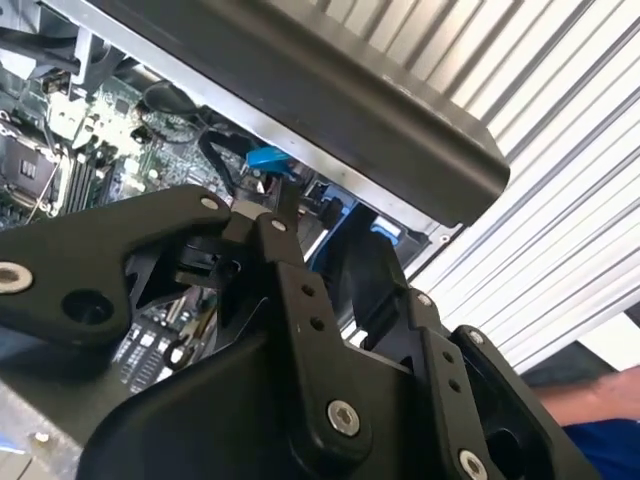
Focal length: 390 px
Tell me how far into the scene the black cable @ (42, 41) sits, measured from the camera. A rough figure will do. About 10 inches
